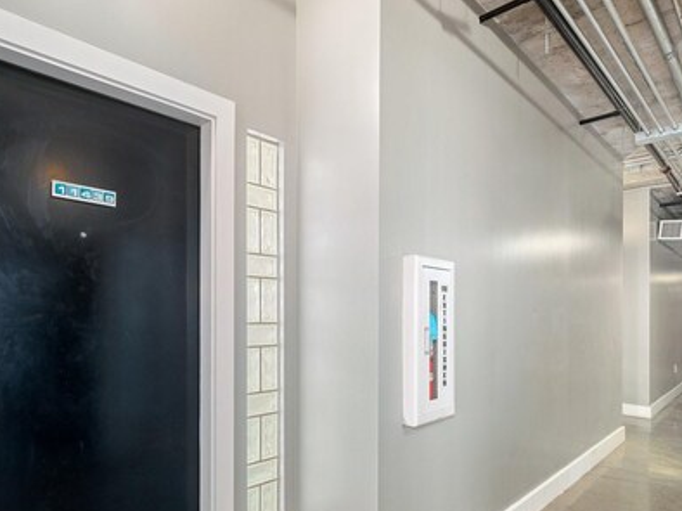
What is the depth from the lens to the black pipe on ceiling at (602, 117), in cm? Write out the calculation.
Edges: (578, 124), (621, 112)
Actual size parallel to the image plane ≈ 37.0 cm
Apparent size = √((621 − 578)² + (124 − 112)²) = 45 px
Focal length ≈ 450 px
Depth = focal length × actual size / apparent size = 450 × 37.0 / 45 = 370.0 cm
